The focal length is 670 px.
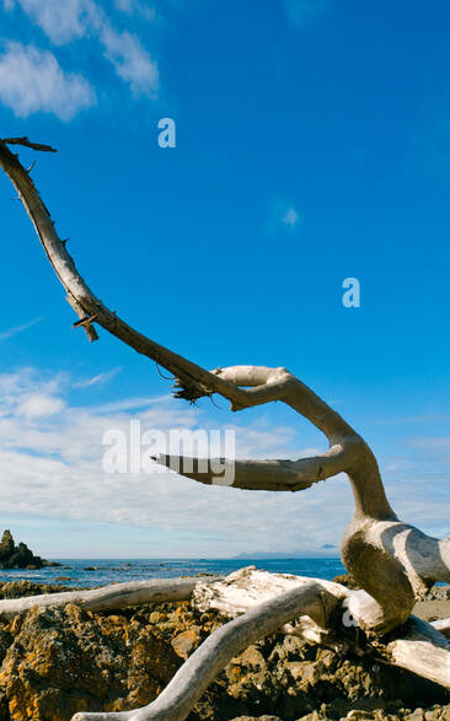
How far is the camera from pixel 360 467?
6.13 m

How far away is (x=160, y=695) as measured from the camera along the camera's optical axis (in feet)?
15.4

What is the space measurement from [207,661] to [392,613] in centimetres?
171

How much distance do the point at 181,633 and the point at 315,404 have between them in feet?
8.14

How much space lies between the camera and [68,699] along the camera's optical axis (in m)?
4.87

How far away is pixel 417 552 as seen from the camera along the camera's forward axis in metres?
5.70

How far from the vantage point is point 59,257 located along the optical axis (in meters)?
5.60

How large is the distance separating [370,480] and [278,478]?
1349mm

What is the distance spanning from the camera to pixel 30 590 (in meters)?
14.4

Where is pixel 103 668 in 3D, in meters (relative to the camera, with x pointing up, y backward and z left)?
(-2.62, -5.20, 1.02)

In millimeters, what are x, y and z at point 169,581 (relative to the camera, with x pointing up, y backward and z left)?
(-2470, -7049, 614)

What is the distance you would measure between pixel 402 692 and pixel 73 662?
9.69ft

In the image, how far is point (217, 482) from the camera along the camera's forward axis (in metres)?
4.82

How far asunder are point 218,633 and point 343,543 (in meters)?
1.38

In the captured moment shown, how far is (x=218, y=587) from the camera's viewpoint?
685 centimetres

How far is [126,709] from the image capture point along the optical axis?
5.01 m

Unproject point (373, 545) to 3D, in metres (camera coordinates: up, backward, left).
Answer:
(-1.64, -5.71, -1.28)
